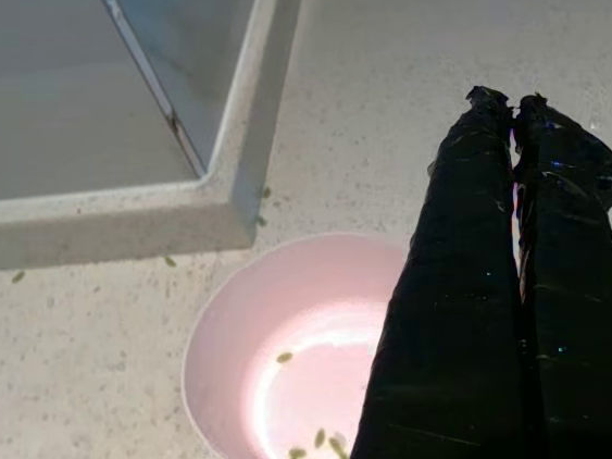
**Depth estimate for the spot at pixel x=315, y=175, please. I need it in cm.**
43.6 cm

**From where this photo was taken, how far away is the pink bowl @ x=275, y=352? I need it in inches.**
14.4 in

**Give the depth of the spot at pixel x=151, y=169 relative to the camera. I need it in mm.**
390 mm

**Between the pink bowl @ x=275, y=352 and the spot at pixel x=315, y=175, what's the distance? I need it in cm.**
11.9 cm

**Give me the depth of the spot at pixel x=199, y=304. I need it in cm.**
39.7 cm

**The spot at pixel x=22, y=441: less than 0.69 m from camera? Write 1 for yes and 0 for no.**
1

